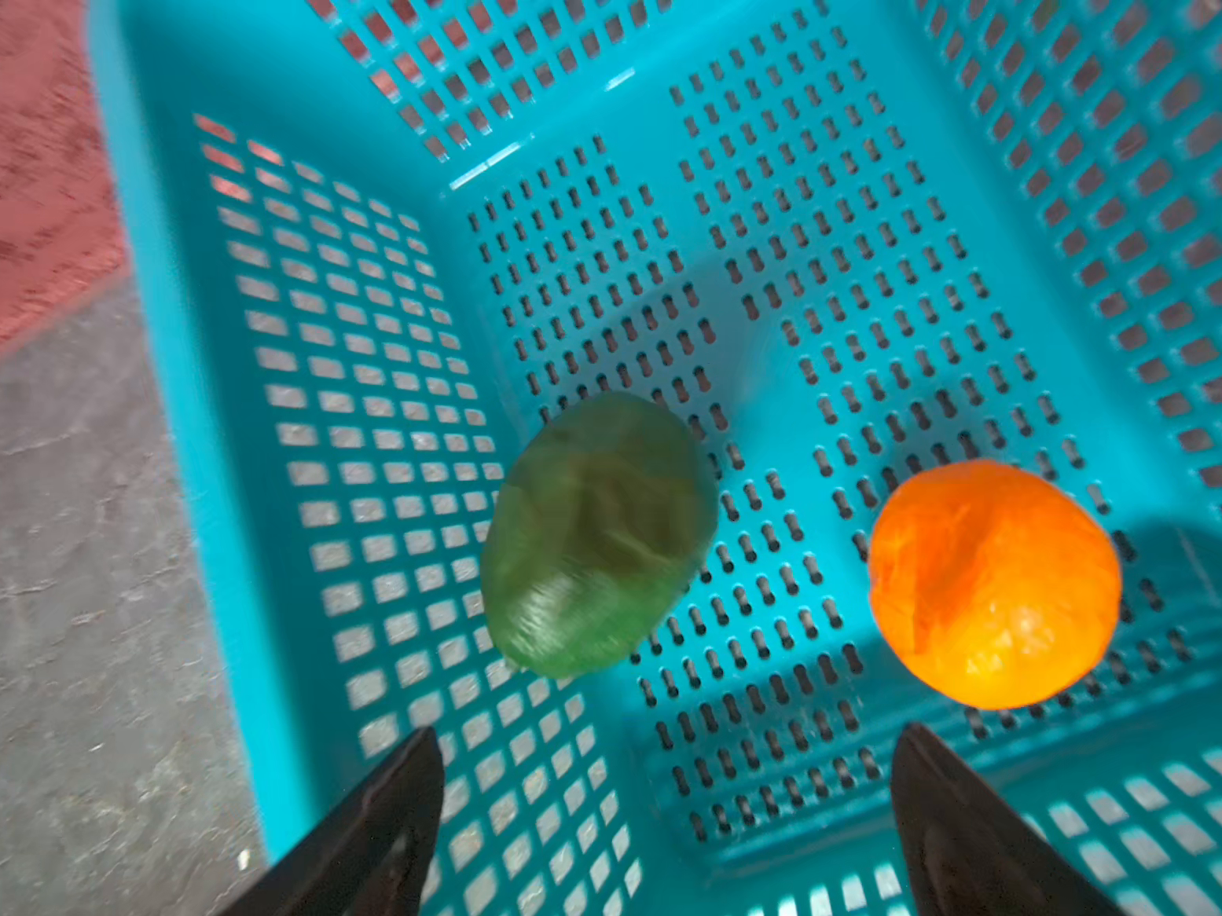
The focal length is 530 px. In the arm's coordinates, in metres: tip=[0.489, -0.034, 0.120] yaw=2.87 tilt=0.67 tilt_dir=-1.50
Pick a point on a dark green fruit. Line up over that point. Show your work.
Dark green fruit: pixel (603, 525)
Spot straight below the gripper: (725, 651)
Gap right in the image ≈ -0.023 m
Gap up in the image ≈ 0.040 m
Image right, in the arm's axes = (cos(yaw), sin(yaw)) = (cos(2.87), sin(2.87)) = (-0.963, 0.268)
Image up, in the arm's axes = (-sin(yaw), cos(yaw)) = (-0.268, -0.963)
Move = gap right × image right + gap up × image up = -0.023 × (-0.963, 0.268) + 0.040 × (-0.268, -0.963) = (0.011, -0.045) m
Goal = tip + move = (0.489, -0.034) + (0.011, -0.045) = (0.500, -0.079) m
Length of the move = √(0.011² + (-0.045)²) = 0.046 m
Already lined up (within 0.02 m)? 0.046 ≥ 0.02, so no
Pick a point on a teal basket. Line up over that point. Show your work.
Teal basket: pixel (917, 237)
Spot straight below the gripper: (725, 651)
Gap right in the image ≈ 0.073 m
Gap up in the image ≈ 0.137 m
Image right, in the arm's axes = (cos(yaw), sin(yaw)) = (cos(2.87), sin(2.87)) = (-0.963, 0.268)
Image up, in the arm's axes = (-sin(yaw), cos(yaw)) = (-0.268, -0.963)
Move = gap right × image right + gap up × image up = 0.073 × (-0.963, 0.268) + 0.137 × (-0.268, -0.963) = (-0.107, -0.112) m
Goal = tip + move = (0.489, -0.034) + (-0.107, -0.112) = (0.382, -0.146) m
Length of the move = √((-0.107)² + (-0.112)²) = 0.155 m
Already lined up (within 0.02 m)? 0.155 ≥ 0.02, so no
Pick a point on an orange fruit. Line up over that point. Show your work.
Orange fruit: pixel (991, 561)
Spot straight below the gripper: (725, 651)
Gap right in the image ≈ 0.072 m
Gap up in the image ≈ 0.031 m
Image right, in the arm's axes = (cos(yaw), sin(yaw)) = (cos(2.87), sin(2.87)) = (-0.963, 0.268)
Image up, in the arm's axes = (-sin(yaw), cos(yaw)) = (-0.268, -0.963)
Move = gap right × image right + gap up × image up = 0.072 × (-0.963, 0.268) + 0.031 × (-0.268, -0.963) = (-0.078, -0.011) m
Goal = tip + move = (0.489, -0.034) + (-0.078, -0.011) = (0.411, -0.045) m
Length of the move = √((-0.078)² + (-0.011)²) = 0.079 m
Already lined up (within 0.02 m)? 0.079 ≥ 0.02, so no
